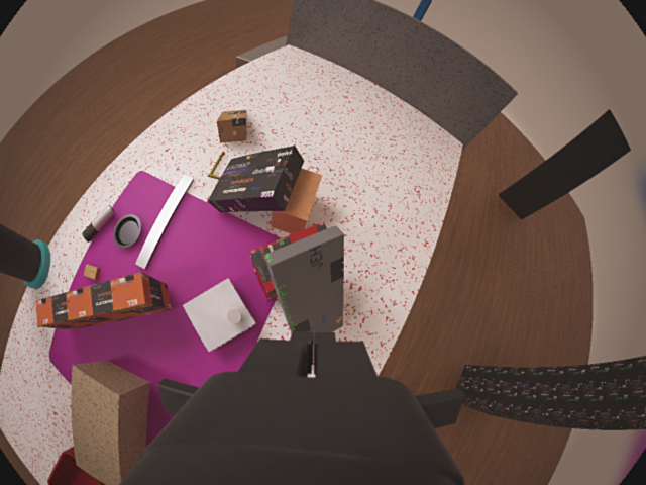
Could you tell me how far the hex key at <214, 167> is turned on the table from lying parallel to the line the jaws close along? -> ~77 deg
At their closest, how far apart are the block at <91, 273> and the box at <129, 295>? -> ~3 cm
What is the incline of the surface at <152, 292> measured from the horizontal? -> ~90 deg
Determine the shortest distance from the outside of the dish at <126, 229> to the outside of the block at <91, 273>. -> ~5 cm
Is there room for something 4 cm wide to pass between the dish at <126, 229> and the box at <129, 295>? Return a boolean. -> true
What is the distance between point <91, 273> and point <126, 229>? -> ~9 cm
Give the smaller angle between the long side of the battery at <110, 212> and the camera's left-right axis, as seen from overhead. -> ~49 deg
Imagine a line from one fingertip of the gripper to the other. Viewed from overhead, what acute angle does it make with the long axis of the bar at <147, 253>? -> ~74 deg
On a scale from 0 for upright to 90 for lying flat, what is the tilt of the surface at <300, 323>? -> ~32 deg
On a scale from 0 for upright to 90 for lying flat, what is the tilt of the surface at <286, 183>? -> ~35 deg
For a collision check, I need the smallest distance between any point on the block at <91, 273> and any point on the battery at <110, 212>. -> ~4 cm
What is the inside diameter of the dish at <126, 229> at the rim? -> ~5 cm
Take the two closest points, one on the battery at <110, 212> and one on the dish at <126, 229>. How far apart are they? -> ~2 cm
